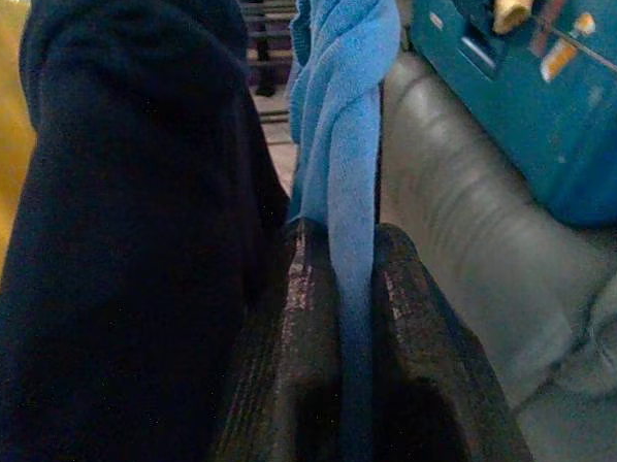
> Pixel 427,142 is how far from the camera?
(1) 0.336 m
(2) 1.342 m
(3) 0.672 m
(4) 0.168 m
3
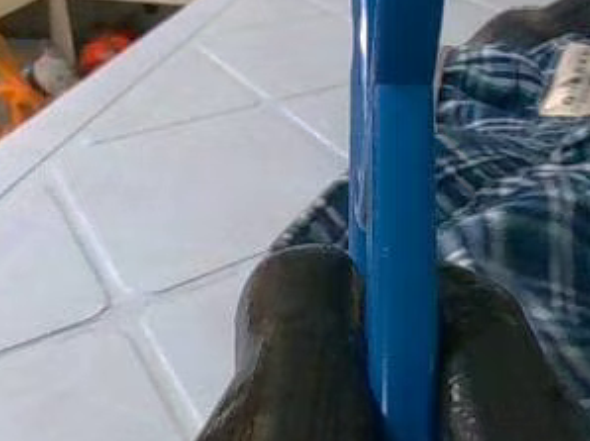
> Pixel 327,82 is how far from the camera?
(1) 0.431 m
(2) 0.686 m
1
